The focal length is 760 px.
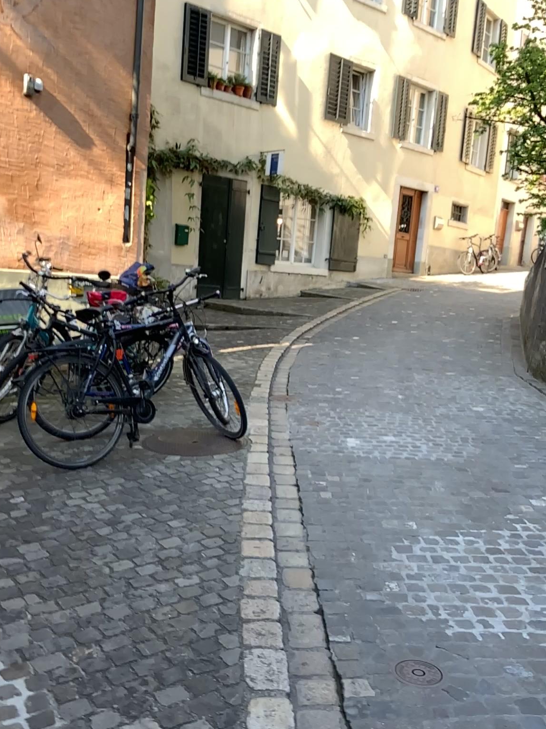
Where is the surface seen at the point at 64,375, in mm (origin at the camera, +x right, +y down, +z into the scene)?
(-1301, 68, 4783)

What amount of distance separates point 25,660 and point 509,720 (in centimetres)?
157

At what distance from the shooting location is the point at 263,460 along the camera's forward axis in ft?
15.8

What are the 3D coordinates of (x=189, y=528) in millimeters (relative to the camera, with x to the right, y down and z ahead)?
(-405, 793, 3682)

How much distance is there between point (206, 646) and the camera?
2.61 meters

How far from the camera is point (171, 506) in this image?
13.0 feet

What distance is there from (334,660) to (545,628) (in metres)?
0.88

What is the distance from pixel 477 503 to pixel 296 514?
1.08 meters

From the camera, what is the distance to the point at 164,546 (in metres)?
3.46

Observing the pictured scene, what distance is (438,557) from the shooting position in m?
3.55

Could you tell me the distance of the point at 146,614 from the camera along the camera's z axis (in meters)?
2.83

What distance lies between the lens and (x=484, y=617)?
9.79ft

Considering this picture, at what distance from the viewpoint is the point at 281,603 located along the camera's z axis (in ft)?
9.88

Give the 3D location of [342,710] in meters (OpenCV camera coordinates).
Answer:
(0.21, 1.07, 2.34)

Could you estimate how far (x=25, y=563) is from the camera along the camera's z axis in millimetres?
3291
